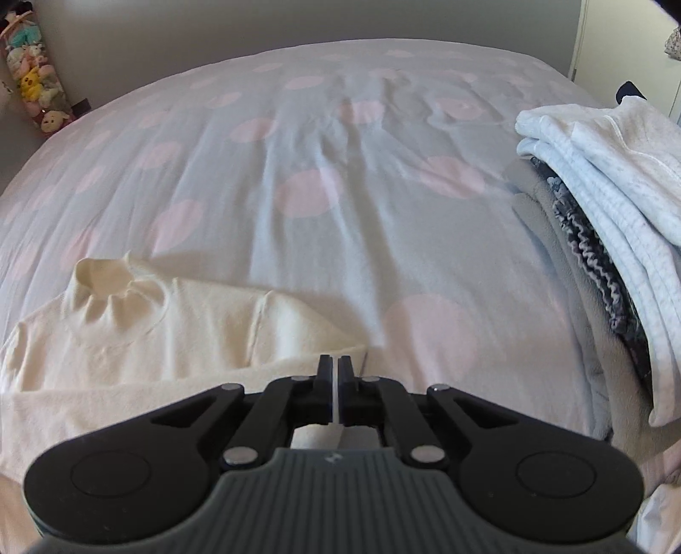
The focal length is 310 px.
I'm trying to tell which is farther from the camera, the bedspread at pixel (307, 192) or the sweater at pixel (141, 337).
the bedspread
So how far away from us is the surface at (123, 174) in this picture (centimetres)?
~38.5 centimetres
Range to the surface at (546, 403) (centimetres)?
~17.7 centimetres
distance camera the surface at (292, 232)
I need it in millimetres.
~278 millimetres
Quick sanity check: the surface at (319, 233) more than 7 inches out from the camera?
yes
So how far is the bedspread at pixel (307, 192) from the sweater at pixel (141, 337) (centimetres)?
~20.7 centimetres
